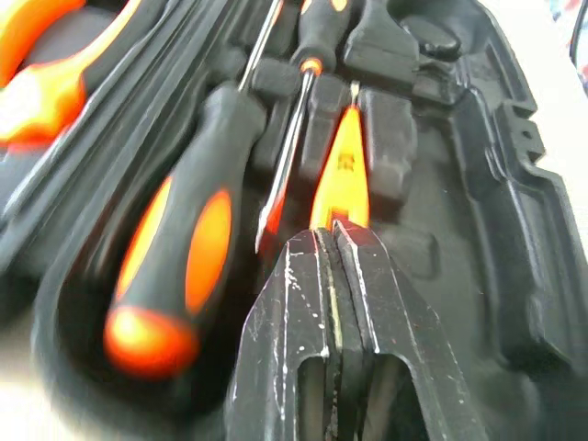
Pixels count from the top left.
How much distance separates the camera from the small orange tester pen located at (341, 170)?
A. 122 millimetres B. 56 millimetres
A. 122 millimetres
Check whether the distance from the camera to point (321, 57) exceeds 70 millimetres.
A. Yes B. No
A. Yes
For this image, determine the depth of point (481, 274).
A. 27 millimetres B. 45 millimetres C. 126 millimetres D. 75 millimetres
C. 126 millimetres
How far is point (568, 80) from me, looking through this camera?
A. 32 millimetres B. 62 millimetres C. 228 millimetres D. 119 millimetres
C. 228 millimetres
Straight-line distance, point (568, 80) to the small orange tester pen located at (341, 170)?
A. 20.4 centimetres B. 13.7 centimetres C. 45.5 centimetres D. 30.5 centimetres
A. 20.4 centimetres
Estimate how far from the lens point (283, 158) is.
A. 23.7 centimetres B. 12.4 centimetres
B. 12.4 centimetres
